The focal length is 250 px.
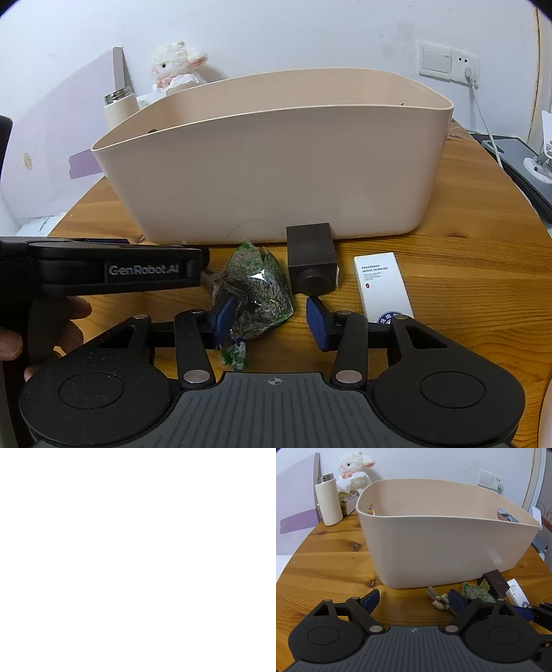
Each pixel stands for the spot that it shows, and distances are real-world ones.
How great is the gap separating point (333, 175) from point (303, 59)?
503mm

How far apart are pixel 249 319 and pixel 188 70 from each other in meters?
0.576

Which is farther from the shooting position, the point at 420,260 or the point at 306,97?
the point at 306,97

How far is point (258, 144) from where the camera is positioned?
0.143m

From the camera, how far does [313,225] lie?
18.7 cm

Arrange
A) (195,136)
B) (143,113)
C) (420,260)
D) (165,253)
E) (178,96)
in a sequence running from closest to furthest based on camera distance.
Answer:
(165,253) < (195,136) < (420,260) < (143,113) < (178,96)

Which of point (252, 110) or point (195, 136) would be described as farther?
point (252, 110)

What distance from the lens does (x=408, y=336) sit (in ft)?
0.237

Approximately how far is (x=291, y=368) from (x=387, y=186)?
13.3 centimetres

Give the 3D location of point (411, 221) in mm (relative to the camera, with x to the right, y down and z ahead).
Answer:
(111, -17, 186)

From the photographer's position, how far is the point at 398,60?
429mm

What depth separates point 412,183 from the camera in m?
0.158

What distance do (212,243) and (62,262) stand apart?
0.152m

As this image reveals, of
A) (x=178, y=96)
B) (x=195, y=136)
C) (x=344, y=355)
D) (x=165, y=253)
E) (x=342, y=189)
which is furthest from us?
(x=178, y=96)

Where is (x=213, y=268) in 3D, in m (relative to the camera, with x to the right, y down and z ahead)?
(-0.051, 0.022, 0.211)

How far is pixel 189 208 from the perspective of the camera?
0.617ft

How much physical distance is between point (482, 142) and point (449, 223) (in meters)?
0.420

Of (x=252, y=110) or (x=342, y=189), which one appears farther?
(x=252, y=110)

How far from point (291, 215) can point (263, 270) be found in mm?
54

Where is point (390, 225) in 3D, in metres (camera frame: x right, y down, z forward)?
(0.092, -0.013, 0.189)

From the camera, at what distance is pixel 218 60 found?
0.515m

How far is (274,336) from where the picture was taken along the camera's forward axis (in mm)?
157

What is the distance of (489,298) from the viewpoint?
0.145 metres
